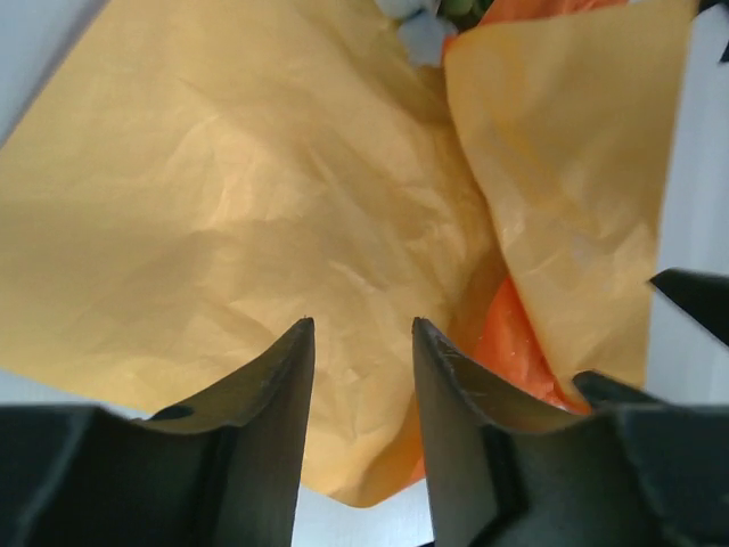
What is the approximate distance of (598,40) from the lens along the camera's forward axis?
0.189 metres

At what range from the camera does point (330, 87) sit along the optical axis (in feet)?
0.819

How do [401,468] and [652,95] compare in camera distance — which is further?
[401,468]

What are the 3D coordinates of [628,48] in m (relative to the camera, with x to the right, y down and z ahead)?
(0.111, -0.097, 0.188)

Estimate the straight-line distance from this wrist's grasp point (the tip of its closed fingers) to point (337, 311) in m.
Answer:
0.109

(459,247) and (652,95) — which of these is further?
(459,247)

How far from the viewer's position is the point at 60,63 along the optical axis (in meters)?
0.189

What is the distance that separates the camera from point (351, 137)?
0.847 feet

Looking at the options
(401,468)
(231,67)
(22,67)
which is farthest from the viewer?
(401,468)

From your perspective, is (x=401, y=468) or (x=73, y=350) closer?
(x=73, y=350)

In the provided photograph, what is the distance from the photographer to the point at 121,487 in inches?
1.60

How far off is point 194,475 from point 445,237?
0.259 metres

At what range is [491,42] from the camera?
0.204m

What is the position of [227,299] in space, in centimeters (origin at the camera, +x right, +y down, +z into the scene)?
(-7.3, 1.1, 23.0)

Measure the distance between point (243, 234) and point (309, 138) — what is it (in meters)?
0.065

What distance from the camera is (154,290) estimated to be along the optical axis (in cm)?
21.4

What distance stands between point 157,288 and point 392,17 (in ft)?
0.667

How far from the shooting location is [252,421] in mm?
72

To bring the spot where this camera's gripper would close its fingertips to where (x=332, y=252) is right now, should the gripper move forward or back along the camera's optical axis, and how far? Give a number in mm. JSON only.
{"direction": "forward", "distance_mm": 106}

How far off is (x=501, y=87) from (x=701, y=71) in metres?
0.348

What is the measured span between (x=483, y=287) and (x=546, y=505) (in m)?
0.276

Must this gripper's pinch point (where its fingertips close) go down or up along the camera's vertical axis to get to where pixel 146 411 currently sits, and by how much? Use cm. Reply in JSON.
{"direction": "down", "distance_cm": 4.8}

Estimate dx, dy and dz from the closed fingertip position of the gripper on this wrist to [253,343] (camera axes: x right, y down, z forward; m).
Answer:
(-0.059, 0.017, 0.084)

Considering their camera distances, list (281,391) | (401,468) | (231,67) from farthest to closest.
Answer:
(401,468) > (231,67) > (281,391)

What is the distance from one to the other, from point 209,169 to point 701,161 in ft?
1.550

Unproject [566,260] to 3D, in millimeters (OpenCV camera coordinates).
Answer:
(117, -10, 262)

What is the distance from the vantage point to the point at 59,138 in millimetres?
190
